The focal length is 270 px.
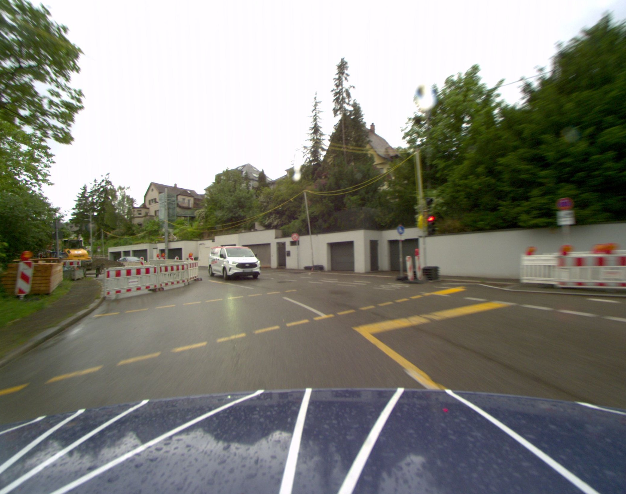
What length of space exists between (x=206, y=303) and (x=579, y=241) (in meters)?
13.4

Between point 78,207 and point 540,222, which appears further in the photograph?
point 78,207

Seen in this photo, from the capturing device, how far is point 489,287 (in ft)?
35.1

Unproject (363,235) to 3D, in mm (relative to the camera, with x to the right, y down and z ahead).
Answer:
(3205, -690, 17434)

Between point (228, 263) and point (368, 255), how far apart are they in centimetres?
865

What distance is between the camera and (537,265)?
8.91 m

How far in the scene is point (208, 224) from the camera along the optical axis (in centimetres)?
4267

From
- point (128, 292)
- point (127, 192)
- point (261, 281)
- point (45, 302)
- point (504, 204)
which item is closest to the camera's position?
point (45, 302)

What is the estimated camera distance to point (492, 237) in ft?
39.2

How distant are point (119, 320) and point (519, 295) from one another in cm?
1138

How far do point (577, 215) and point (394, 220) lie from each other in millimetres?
9859

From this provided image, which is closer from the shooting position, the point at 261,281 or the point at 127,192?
the point at 261,281

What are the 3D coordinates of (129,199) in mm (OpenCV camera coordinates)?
(-37747, -9768, 55592)

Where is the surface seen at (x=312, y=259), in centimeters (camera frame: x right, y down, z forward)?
(-8, 95, 2076)

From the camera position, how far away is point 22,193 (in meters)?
13.2

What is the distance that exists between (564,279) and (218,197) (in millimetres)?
42061

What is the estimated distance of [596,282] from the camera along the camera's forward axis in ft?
26.2

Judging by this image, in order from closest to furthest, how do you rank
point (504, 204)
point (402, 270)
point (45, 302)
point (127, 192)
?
point (45, 302) → point (504, 204) → point (402, 270) → point (127, 192)

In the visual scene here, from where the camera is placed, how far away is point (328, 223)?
20059 millimetres

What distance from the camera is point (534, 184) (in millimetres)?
10567

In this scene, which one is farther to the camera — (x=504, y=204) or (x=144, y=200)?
(x=144, y=200)

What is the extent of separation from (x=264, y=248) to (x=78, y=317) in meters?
19.0

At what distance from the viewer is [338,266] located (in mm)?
19596
